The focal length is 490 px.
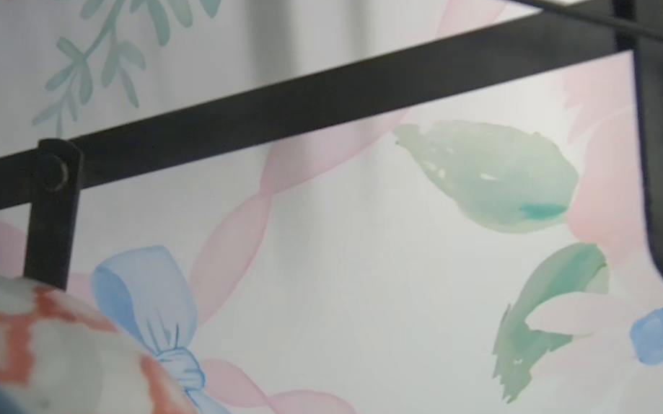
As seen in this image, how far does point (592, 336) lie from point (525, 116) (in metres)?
0.118

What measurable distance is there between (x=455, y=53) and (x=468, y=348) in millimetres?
195

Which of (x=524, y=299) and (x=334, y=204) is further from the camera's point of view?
(x=524, y=299)

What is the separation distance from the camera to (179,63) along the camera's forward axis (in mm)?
215

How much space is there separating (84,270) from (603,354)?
276mm

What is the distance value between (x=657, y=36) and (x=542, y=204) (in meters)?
0.151

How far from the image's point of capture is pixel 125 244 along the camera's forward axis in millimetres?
232

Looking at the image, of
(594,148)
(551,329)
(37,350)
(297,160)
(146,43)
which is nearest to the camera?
(37,350)

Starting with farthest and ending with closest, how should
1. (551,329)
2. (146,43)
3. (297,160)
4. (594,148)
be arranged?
(551,329) → (594,148) → (297,160) → (146,43)

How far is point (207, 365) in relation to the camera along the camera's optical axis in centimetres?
25.7

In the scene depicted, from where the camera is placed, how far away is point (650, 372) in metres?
0.294

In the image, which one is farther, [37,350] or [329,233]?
[329,233]

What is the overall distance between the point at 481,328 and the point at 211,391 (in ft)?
0.488

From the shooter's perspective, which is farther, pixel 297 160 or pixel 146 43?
pixel 297 160

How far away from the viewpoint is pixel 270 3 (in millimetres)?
215

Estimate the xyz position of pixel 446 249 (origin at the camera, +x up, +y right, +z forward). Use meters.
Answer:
(-0.021, 0.054, 0.259)

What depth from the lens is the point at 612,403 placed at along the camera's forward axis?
29.7 centimetres

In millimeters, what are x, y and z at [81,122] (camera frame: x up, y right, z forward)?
(38, -119, 213)

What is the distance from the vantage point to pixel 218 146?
115 millimetres

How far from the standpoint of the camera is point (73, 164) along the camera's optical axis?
0.355ft

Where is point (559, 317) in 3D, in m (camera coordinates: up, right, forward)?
(-0.055, 0.113, 0.278)

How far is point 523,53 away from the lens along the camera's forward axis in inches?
4.65
